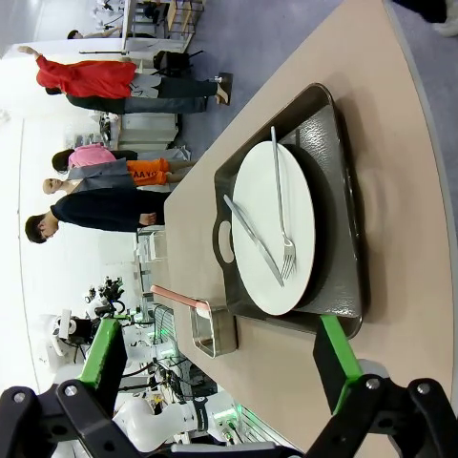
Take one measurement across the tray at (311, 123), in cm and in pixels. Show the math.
Actual size ≈ 29.8 cm
Edge pixels: (277, 114), (295, 329)
Size in the image = √((295 − 277)² + (329 − 114)²) = 216 px
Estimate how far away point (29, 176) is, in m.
4.606
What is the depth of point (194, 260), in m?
0.987
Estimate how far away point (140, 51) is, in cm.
351.6
